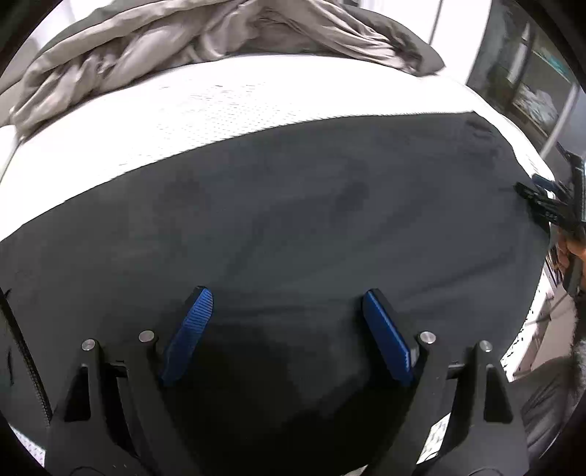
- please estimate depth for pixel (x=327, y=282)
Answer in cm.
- about 14.1 cm
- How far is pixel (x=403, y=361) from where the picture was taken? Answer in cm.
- about 6.5 cm
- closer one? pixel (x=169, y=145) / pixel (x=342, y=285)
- pixel (x=342, y=285)
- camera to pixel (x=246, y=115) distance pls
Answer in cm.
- about 28.2 cm
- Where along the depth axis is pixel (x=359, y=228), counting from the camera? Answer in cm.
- about 16.7 cm
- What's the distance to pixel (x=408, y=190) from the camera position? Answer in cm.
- about 19.6 cm
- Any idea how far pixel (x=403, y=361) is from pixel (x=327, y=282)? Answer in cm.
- about 7.9 cm
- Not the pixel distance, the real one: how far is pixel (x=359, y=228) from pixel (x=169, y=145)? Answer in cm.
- about 23.7 cm
